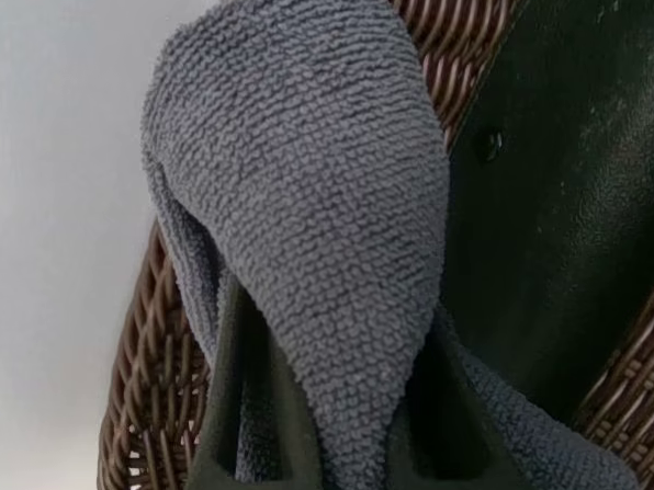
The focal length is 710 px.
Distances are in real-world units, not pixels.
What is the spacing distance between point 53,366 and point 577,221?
166 mm

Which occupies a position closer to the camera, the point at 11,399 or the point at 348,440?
the point at 348,440

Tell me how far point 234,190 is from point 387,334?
2.8 cm

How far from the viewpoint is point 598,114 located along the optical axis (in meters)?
0.197

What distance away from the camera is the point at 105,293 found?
0.720ft

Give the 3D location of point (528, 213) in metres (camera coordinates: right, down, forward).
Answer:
(0.057, -0.009, 0.210)

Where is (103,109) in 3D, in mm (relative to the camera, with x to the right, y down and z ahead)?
(-60, -36, 188)

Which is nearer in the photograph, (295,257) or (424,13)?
(295,257)

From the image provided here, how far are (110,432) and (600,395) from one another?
0.159m

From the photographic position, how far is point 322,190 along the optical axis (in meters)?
0.091

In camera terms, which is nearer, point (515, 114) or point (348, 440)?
point (348, 440)

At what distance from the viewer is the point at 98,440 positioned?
10.00 inches

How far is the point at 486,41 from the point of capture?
0.722 ft

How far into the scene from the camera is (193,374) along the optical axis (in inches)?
9.19

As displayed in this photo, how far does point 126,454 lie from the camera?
22.9cm

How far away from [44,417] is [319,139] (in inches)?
7.27

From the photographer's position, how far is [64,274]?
0.679 feet

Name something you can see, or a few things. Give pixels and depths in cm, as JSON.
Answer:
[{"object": "grey cloth", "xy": [305, 219], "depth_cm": 9.1}]
